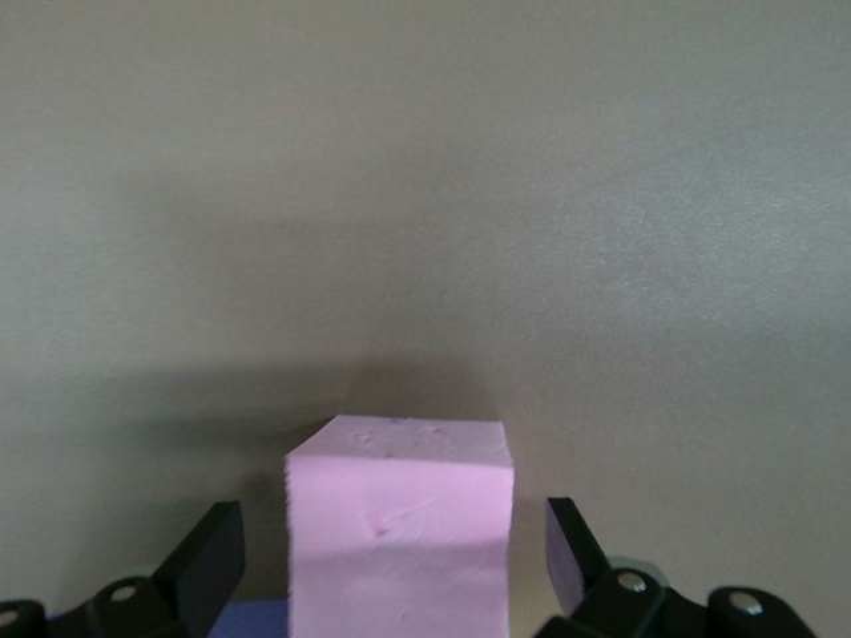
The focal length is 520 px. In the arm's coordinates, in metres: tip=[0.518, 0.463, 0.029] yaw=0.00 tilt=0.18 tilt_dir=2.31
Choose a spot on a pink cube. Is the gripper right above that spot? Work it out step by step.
Pink cube: pixel (400, 501)
Spot straight below the gripper: (394, 508)
Error right in the image ≈ 0.007 m
Error up in the image ≈ 0.012 m
Image right, in the arm's axes = (cos(yaw), sin(yaw)) = (cos(0.00), sin(0.00)) = (1.000, 0.000)
Image up, in the arm's axes = (-sin(yaw), cos(yaw)) = (0.000, 1.000)
Move = error right × image right + error up × image up = 0.007 × (1.000, 0.000) + 0.012 × (0.000, 1.000) = (0.007, 0.012) m
Goal = tip + move = (0.518, 0.463) + (0.007, 0.012) = (0.525, 0.475) m
Distance to move = √(0.007² + 0.012²) = 0.014 m
Lined up (within 0.02 m)? 0.014 < 0.02, so yes
